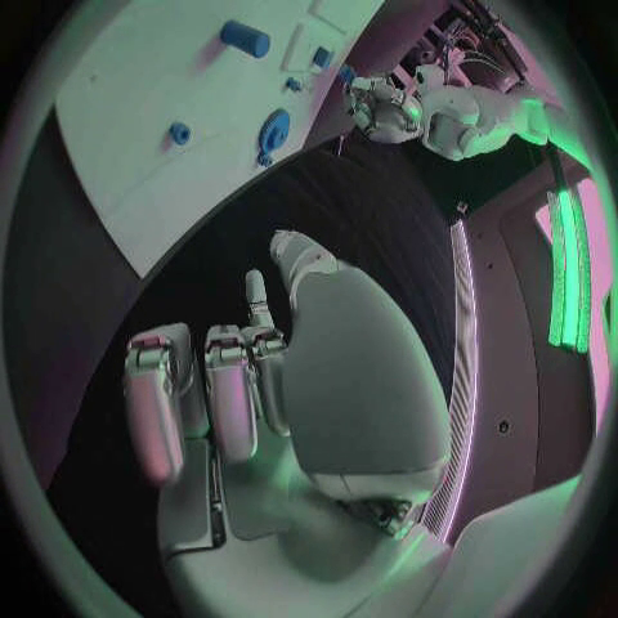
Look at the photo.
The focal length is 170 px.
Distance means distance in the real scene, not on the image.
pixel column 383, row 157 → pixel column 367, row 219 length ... 0.98m
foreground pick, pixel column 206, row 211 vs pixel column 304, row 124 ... pixel column 206, row 211
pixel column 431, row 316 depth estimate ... 1.15m
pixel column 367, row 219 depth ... 1.01m
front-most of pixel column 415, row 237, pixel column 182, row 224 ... pixel column 182, row 224
